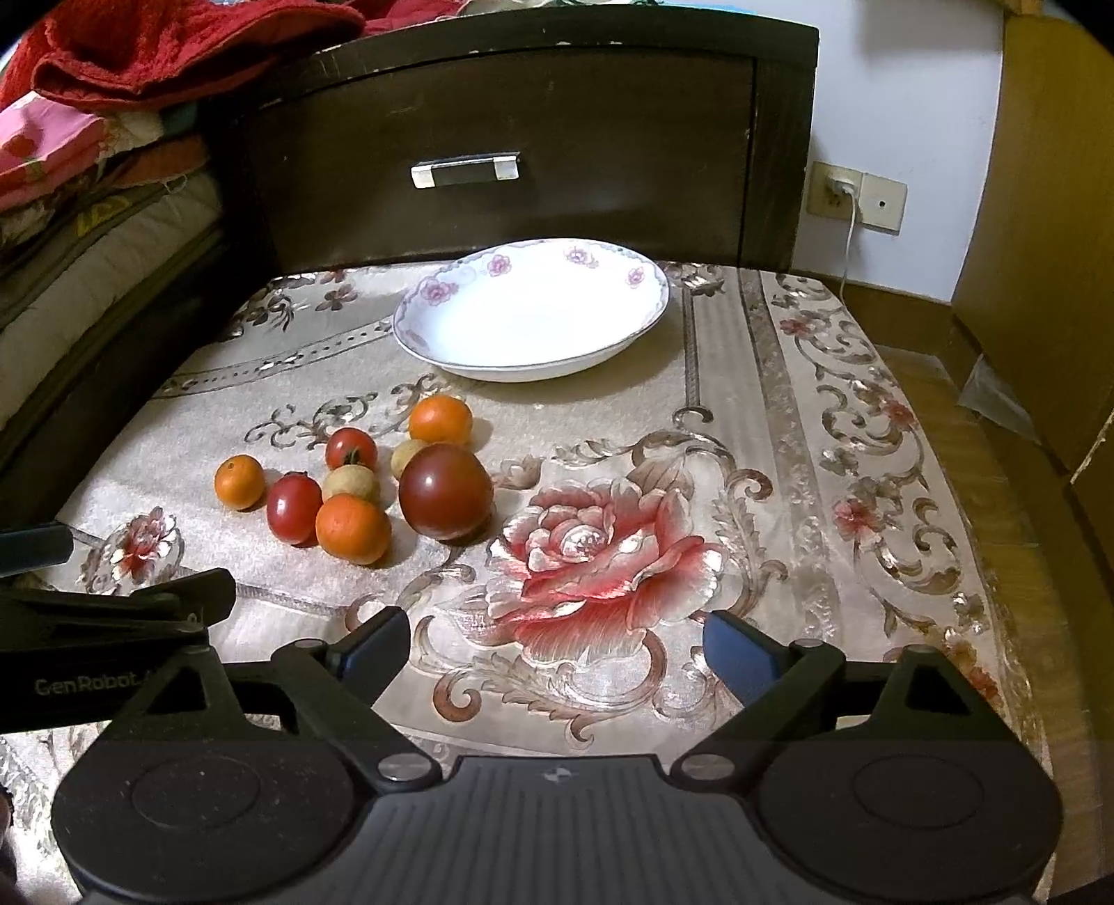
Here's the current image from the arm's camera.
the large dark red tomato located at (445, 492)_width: 1.7 inches
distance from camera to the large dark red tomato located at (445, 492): 8.2 inches
